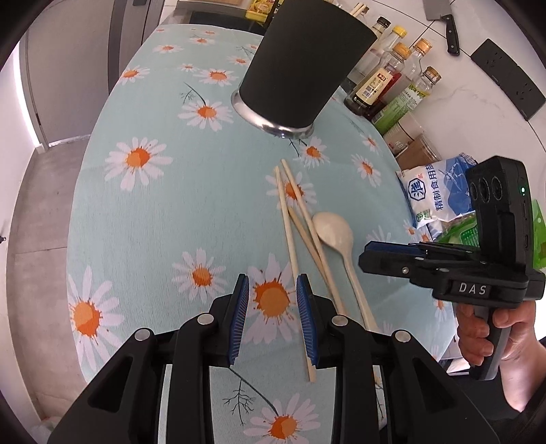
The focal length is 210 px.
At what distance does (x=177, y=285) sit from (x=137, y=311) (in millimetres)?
34

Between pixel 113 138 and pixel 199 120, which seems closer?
pixel 113 138

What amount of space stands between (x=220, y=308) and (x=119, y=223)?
101 millimetres

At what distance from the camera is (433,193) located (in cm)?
27.8

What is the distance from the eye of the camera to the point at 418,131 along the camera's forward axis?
29.4cm

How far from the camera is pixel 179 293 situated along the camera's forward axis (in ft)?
0.403

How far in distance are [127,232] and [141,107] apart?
0.148 meters

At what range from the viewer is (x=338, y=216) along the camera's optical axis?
0.196 metres

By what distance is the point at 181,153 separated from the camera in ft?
0.547

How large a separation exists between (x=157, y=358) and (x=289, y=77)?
237 mm

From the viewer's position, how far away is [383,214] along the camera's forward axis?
252 millimetres

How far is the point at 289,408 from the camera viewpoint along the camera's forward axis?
113 mm

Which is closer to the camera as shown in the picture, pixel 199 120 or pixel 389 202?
pixel 199 120

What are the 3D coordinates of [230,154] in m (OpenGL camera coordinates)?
(-0.041, 0.069, -0.188)

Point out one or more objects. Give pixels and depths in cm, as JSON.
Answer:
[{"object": "tall black utensil cup", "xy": [300, 65], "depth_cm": 15.7}, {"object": "loose wooden chopsticks", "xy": [288, 232], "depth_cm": 17.6}, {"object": "cream plastic spoon", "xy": [336, 236], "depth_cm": 18.2}, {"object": "tabletop", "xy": [164, 191], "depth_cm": 14.7}]

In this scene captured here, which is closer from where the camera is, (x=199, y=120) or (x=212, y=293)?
(x=212, y=293)

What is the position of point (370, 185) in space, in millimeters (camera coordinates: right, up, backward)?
(134, 60, -268)

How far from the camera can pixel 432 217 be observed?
27.7 centimetres
